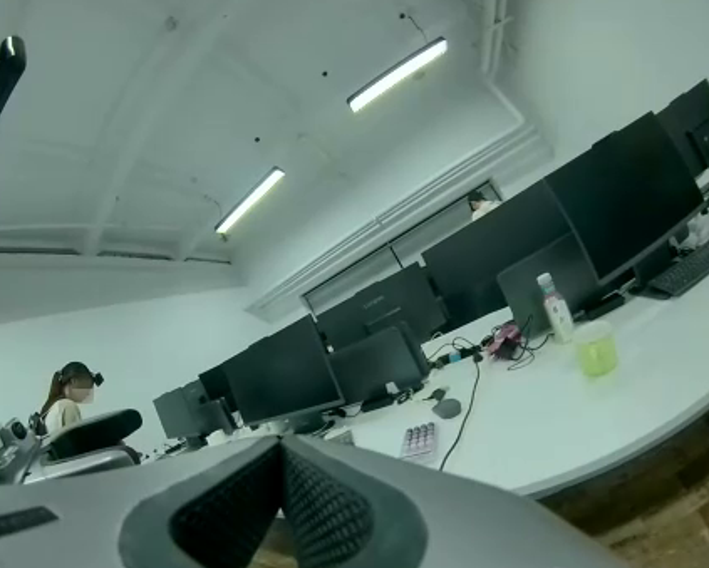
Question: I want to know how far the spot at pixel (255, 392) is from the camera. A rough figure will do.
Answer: Approximately 3 ft

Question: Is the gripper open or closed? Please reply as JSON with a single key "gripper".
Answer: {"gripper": "closed"}

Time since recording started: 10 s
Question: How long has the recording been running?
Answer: 10 seconds

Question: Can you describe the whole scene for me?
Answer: This is a tilted, wide-angle view of a bright office with white walls and two long ceiling lights. Black monitors line a white desk scattered with cables and small items, including a bottle and a tub of something yellow-green. A person wearing something dark on their head is at the left, and another person is partly visible behind the monitors.

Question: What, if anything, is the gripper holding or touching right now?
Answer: The gripper doesn't appear to be holding anything.

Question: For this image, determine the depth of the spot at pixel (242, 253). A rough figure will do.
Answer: Approximately 14 ft

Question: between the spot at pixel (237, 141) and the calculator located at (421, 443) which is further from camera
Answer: The spot at pixel (237, 141)

